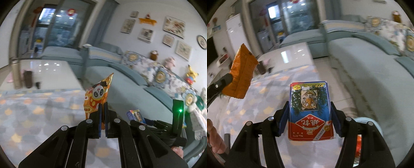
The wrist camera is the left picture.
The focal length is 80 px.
Question: The snack wrapper located at (98, 95) is how far from pixel (138, 96)? Use meters.
Answer: ~0.649m

Question: Range to the snack wrapper located at (98, 95)? Use meters.
Answer: 0.138m, roughly.

Question: in the picture how much farther away pixel (113, 45) is than pixel (161, 59)
Use meters.
Answer: About 0.692m further away.

Question: Depth reading at pixel (149, 49)? Use meters.
Answer: Estimated at 1.235m.

Question: I'd like to know which is nearer the camera: pixel (138, 96) or pixel (75, 57).
Answer: Pixel (138, 96) is nearer.

Question: How far is pixel (70, 84) from where the picture was taken? Use meters.
Answer: I'd estimate 0.534m.

